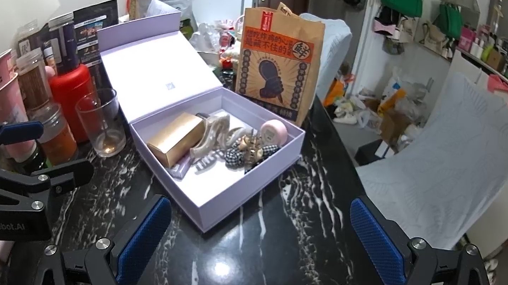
Estimate the round pink compact @ (272, 132)'s real width, not how big it looks in the image. [inches] No need to be exact. Return JSON.
Answer: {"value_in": 2}
What's the straight distance from the round pink compact @ (272, 132) over to the box @ (159, 78)? [inches] No need to be exact. Return JSON.
Answer: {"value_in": 10}
What's the range from the camera to the brown paper takeaway bag @ (280, 54)? [inches] No need to be exact. Return JSON.
Answer: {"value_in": 15}
Looking at this photo, what's the depth of the round pink compact @ (272, 132)? [inches] No need to be exact. Return JSON.
Answer: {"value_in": 15}
